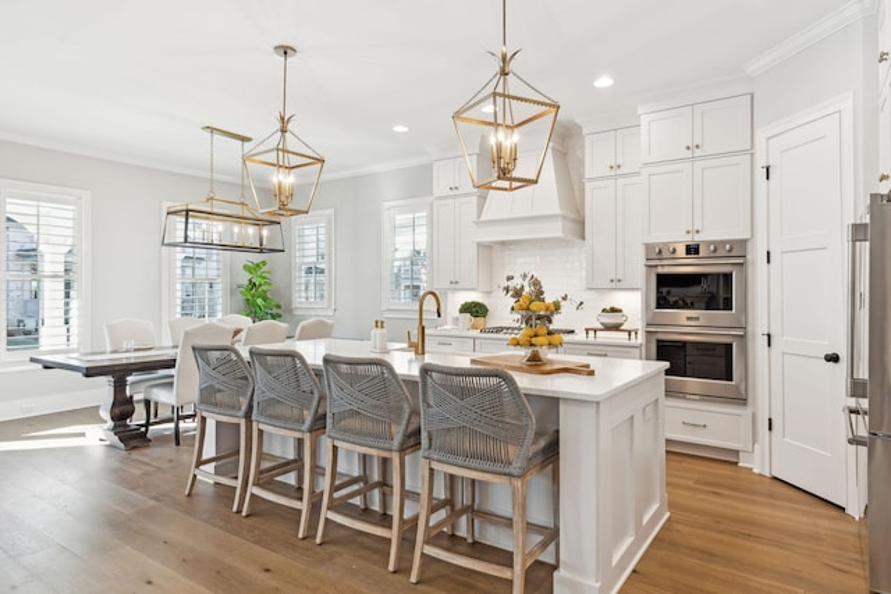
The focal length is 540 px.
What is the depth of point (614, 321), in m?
4.88
